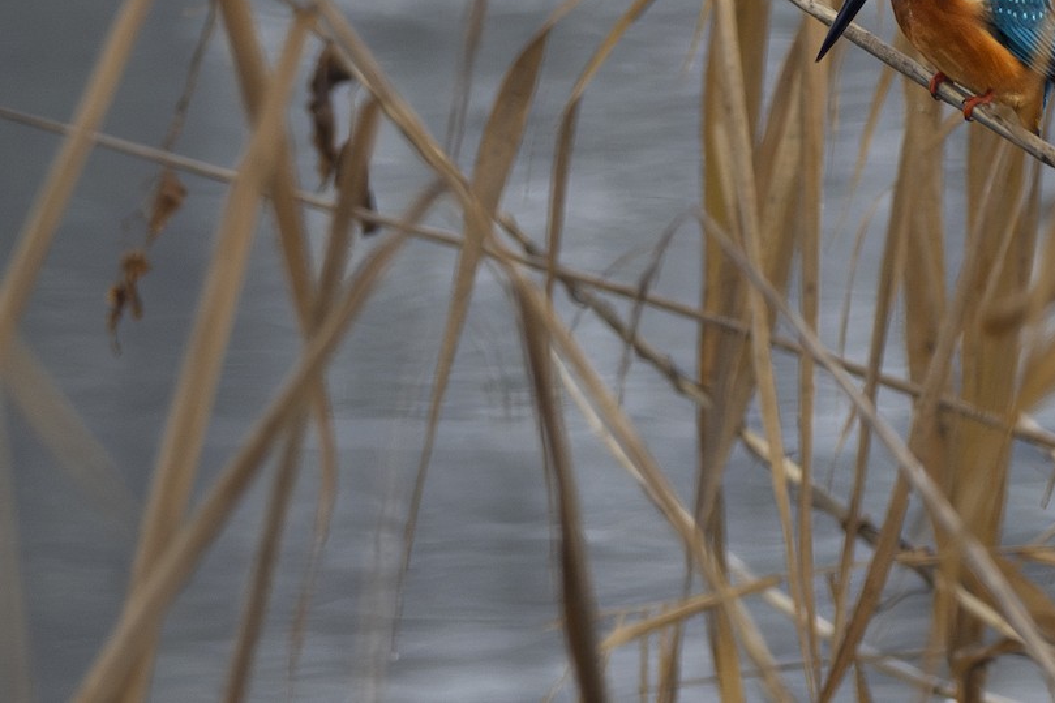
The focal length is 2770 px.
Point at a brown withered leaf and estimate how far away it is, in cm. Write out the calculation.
Pixel: (324, 108)
Edges: (322, 180), (329, 43)
Apparent size = sqrt((329 - 322)^2 + (180 - 43)^2) = 137 px
Actual size: about 5.1 cm
Depth = focal length * actual size / apparent size = 2770 * 5.1 / 137 = 103.1 cm
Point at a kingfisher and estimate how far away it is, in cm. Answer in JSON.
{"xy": [960, 0], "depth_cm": 113.0}
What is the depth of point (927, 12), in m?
1.140
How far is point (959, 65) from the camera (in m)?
1.138
